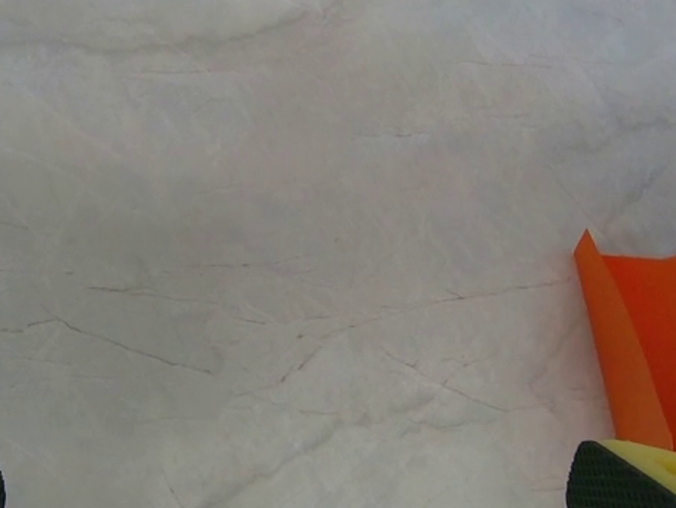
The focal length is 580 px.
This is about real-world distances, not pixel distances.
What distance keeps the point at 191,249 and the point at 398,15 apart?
16.9cm

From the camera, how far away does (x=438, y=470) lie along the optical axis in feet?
0.769

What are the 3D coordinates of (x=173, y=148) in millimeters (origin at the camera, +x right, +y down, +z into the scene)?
(-69, -44, 237)

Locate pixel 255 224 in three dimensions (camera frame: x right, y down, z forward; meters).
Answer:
(-0.035, -0.012, 0.239)

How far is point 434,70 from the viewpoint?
0.982 ft

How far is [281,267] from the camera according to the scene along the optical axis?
0.780 ft

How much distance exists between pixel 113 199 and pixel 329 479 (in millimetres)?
136

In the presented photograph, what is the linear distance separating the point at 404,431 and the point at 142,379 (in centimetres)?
10.4

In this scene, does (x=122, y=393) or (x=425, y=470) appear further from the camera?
(x=425, y=470)

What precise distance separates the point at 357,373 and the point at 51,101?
0.166 metres

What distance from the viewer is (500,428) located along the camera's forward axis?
0.818 ft

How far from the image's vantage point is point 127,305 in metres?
0.211

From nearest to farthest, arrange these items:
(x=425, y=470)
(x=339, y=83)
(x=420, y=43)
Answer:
(x=425, y=470)
(x=339, y=83)
(x=420, y=43)

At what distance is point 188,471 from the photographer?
20.1 centimetres

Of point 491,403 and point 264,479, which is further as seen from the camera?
point 491,403

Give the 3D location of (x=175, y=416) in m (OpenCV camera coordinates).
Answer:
(-0.059, 0.059, 0.205)

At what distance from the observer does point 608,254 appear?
30.0cm

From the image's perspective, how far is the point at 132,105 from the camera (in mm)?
237

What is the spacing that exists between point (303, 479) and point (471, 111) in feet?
0.633

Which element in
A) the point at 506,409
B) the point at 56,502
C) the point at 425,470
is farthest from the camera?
the point at 506,409

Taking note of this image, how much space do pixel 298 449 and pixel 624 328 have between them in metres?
0.144

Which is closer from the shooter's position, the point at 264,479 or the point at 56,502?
the point at 56,502

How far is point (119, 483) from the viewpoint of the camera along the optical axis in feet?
0.630
